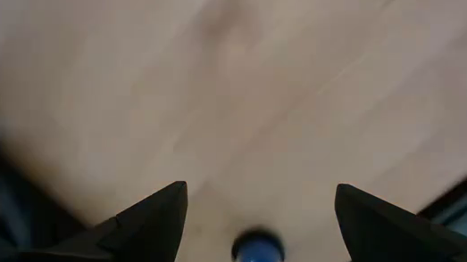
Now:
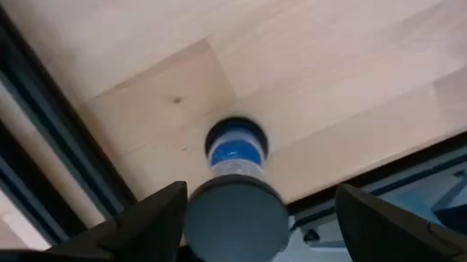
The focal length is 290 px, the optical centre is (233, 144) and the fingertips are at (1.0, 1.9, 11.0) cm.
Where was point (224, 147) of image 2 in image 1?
out of view
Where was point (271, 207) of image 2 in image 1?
out of view
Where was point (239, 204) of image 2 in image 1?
out of view
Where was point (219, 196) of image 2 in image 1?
out of view
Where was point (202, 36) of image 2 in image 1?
[204, 181]
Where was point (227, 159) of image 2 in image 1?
out of view
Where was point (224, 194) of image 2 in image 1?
out of view
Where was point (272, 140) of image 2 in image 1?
[287, 239]
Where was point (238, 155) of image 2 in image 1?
out of view
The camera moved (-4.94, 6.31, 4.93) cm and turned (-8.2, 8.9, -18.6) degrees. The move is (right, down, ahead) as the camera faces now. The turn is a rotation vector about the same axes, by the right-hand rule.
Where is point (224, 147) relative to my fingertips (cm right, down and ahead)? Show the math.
Same point in image 1: out of view, so can't triangulate
Estimated depth ~ 18.9 cm
Right of the camera = (x - centre x) * depth / focal length = (224 - 233) * 18.9 / 290 = -0.6 cm
Down from the camera = (y - centre y) * depth / focal length = (147 - 144) * 18.9 / 290 = 0.2 cm
Offset = (right, down, depth) - fingertips = (-0.6, 0.2, 18.9) - (1.0, 1.9, 11.0) = (-1.6, -1.7, 7.9) cm
Would the fingertips close on that exact spot? no
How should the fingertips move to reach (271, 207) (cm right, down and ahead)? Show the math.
Same point in image 1: out of view, so can't triangulate
Estimated depth ~ 12.2 cm
Right of the camera = (x - centre x) * depth / focal length = (271 - 233) * 12.2 / 290 = 1.6 cm
Down from the camera = (y - centre y) * depth / focal length = (207 - 144) * 12.2 / 290 = 2.7 cm
Offset = (right, down, depth) - fingertips = (1.6, 2.7, 12.2) - (1.0, 1.9, 11.0) = (0.6, 0.8, 1.2) cm
Would the fingertips close on that exact spot? maybe
